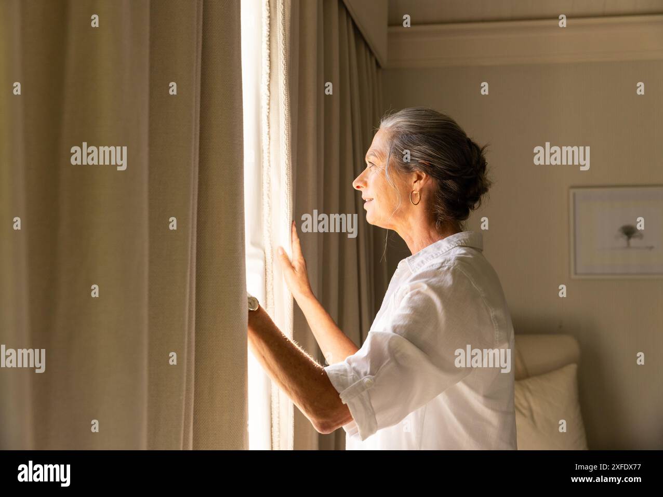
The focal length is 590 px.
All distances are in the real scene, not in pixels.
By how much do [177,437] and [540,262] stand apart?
2.53 meters

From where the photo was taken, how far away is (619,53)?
302 centimetres

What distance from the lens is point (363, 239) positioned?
2542 millimetres

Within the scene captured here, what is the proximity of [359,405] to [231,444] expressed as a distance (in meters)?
0.29

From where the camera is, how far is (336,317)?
7.18ft

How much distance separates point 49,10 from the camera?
76 cm

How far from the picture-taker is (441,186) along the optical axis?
1265mm

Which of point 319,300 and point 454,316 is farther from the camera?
point 319,300

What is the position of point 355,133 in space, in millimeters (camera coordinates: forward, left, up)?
(2420, -99, 473)

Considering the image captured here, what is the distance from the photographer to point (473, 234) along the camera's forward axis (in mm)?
1222

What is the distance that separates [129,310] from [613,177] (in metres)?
2.86

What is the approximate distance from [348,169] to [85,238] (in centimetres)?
162

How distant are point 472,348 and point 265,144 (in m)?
0.84

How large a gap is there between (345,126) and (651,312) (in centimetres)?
188

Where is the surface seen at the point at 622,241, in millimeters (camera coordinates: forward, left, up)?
(2988, -1471, 37)

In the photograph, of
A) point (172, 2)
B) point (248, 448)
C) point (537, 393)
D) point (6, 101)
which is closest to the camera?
point (6, 101)

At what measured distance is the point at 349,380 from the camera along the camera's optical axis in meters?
0.96

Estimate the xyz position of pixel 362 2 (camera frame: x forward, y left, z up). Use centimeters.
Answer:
(242, -13, 101)

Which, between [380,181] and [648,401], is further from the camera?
[648,401]

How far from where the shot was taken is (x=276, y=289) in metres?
1.60

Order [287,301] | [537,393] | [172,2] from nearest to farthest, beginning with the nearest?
1. [172,2]
2. [287,301]
3. [537,393]

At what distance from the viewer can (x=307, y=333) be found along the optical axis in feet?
5.80

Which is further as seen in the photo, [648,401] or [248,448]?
[648,401]
